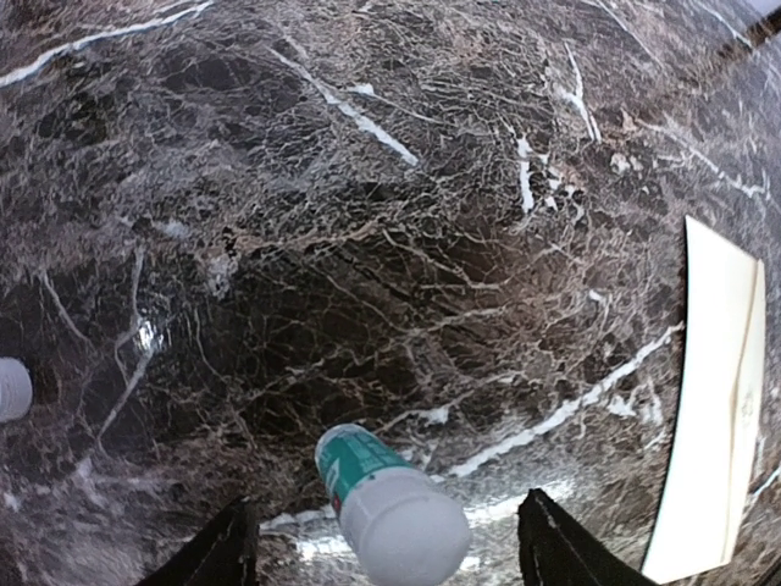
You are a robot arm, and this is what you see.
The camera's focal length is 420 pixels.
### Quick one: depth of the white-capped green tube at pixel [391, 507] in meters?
0.068 m.

